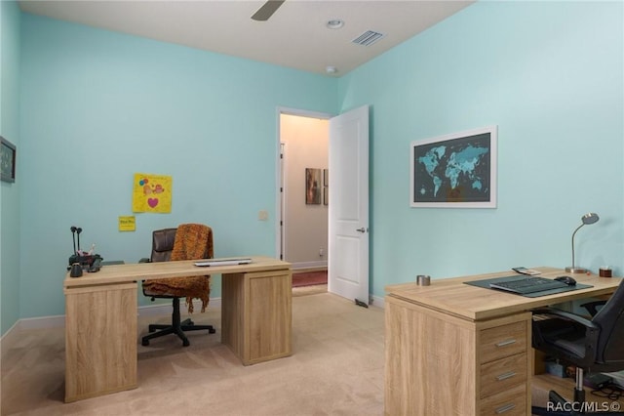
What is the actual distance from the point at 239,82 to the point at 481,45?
263 cm

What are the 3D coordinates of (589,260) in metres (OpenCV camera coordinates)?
(1.85, 0.35, 2.49)

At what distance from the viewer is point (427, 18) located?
3.46 metres

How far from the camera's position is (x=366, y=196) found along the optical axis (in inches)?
172

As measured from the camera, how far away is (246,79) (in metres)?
4.48

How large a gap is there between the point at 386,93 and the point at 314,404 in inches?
130

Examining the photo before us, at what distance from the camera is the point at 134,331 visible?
2369 mm

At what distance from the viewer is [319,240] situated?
7.04 m

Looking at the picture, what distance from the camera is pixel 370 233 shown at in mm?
4469

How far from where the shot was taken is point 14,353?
9.50ft

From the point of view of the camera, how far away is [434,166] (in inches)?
142

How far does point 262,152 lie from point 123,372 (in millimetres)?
2874

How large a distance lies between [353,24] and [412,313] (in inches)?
113

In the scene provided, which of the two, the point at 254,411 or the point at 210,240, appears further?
the point at 210,240

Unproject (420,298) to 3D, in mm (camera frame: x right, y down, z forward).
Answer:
(527, 437, 1808)

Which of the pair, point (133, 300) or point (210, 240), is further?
point (210, 240)

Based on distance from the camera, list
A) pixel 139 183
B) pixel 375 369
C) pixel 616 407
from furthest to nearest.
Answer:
pixel 139 183, pixel 375 369, pixel 616 407

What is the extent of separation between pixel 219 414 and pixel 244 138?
312 cm

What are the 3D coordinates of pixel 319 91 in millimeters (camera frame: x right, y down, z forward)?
(98, -1556, 4984)

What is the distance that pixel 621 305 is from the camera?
1.63 meters

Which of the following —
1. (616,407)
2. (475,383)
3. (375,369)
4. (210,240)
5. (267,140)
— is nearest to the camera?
(475,383)

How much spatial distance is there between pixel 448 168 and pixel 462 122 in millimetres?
423
